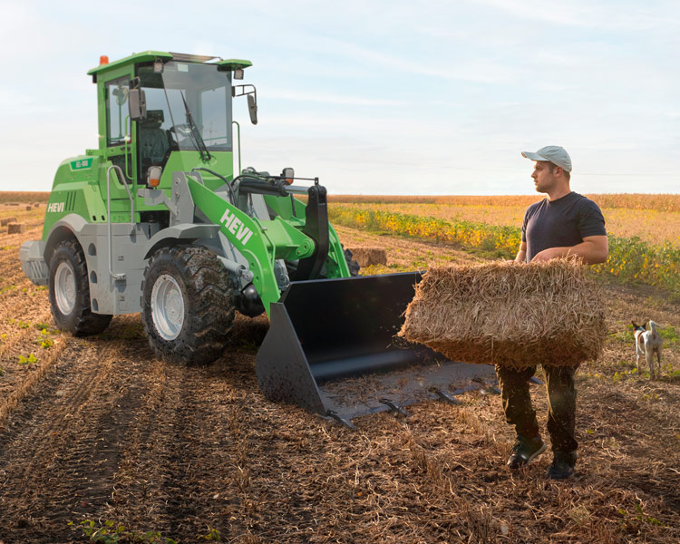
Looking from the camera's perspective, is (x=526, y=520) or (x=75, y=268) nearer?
(x=526, y=520)

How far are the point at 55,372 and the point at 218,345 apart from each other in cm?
189

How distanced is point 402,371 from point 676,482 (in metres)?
2.73

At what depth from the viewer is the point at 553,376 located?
13.2 ft

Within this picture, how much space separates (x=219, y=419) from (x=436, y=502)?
217 centimetres

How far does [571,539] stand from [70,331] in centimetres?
727

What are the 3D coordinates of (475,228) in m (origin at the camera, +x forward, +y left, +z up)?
(20.39, -4.28, 1.36)

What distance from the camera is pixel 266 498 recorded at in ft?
12.6

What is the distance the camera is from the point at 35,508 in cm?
379

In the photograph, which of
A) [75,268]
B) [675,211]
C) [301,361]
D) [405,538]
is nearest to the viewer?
[405,538]

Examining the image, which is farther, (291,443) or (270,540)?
(291,443)

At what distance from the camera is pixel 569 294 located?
152 inches

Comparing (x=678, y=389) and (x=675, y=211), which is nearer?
(x=678, y=389)

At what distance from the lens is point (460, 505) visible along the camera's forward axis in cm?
366

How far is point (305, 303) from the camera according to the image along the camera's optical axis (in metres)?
6.06

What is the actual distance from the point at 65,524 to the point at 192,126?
17.3 ft

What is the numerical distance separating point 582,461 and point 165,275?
4.45 meters

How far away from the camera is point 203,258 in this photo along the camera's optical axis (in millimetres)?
6492

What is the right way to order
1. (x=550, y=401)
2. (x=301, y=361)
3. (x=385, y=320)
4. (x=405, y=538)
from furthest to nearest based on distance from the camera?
(x=385, y=320)
(x=301, y=361)
(x=550, y=401)
(x=405, y=538)

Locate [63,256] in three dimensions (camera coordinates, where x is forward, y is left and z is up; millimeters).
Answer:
(8742, 3747, 215)

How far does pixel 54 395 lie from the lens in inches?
239

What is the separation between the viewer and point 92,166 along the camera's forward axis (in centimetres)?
854

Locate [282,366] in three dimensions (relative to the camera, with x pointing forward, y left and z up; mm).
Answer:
(5449, 485, -799)
